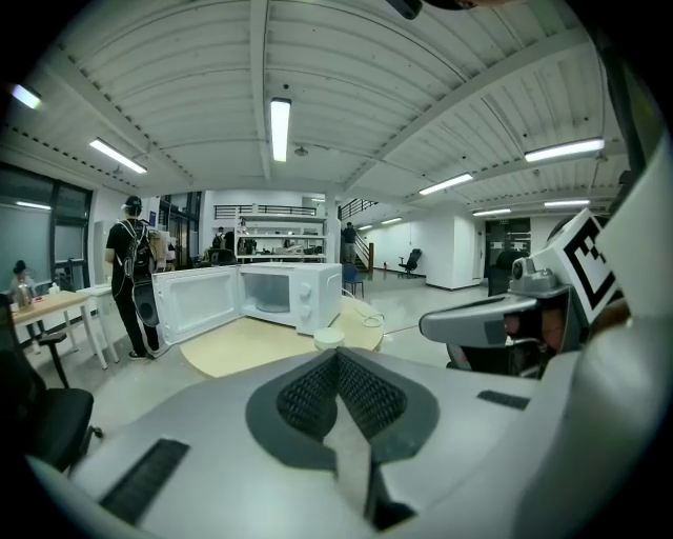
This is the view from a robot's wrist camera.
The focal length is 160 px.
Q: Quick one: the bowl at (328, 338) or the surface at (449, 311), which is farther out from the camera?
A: bowl at (328, 338)
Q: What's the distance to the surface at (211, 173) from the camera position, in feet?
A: 8.9
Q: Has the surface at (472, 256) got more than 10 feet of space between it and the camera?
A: Yes.
